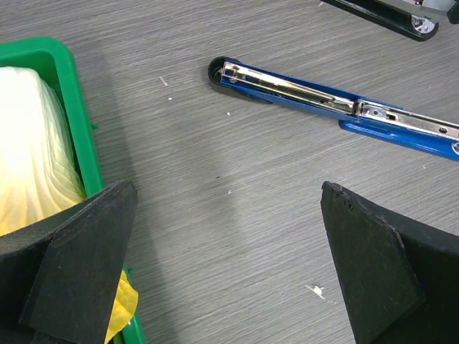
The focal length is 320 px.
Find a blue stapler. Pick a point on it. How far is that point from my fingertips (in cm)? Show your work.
Where the fingertips would meet: at (227, 189), depth: about 14.9 cm
Blue stapler: at (361, 115), depth: about 29.2 cm
Ahead = object depth - fingertip depth = 29.2 - 14.9 = 14.3 cm
Right of the fingertips: about 11.9 cm
Down from the fingertips: about -5.0 cm
Distance = sqrt(ahead^2 + right^2 + down^2) = sqrt(14.3^2 + 11.9^2 + (-5.0)^2) = 19.3 cm
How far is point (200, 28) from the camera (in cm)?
30.4
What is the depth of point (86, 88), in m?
0.283
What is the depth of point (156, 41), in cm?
29.7
